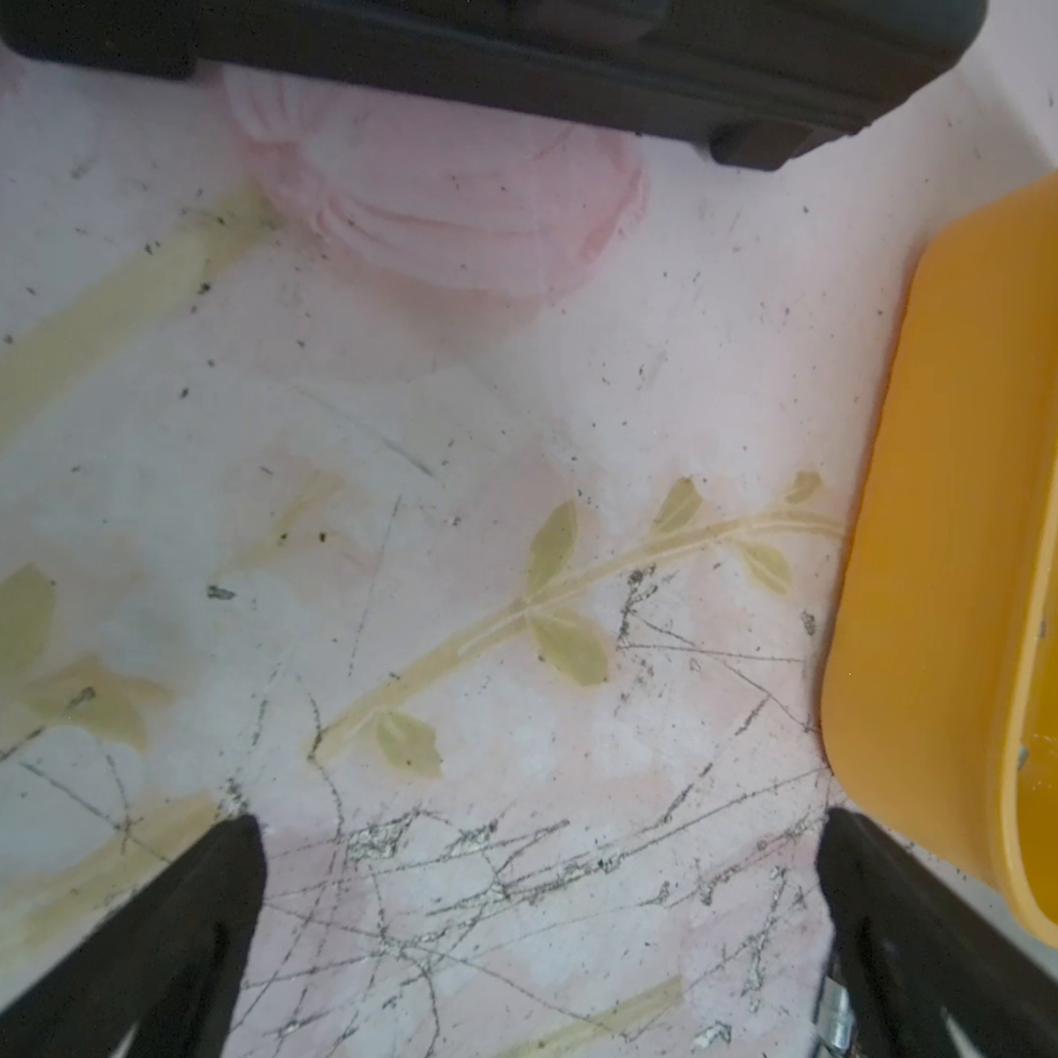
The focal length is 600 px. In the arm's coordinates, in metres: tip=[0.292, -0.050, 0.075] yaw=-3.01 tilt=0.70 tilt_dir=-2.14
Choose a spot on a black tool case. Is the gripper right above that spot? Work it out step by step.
Black tool case: pixel (532, 55)
Going straight down, the gripper lands at: (429, 744)
Gap right in the picture ≈ 0.008 m
Gap up in the picture ≈ 0.140 m
Picture right, in the arm's axes = (cos(yaw), sin(yaw)) = (cos(-3.01), sin(-3.01)) = (-0.991, -0.131)
Picture up, in the arm's axes = (-sin(yaw), cos(yaw)) = (0.131, -0.991)
Move = gap right × picture right + gap up × picture up = 0.008 × (-0.991, -0.131) + 0.140 × (0.131, -0.991) = (0.010, -0.140) m
Goal = tip + move = (0.292, -0.050) + (0.010, -0.140) = (0.302, -0.190) m
Length of the move = √(0.010² + (-0.140)²) = 0.140 m
Lined up (within 0.02 m)? 0.140 ≥ 0.02, so no
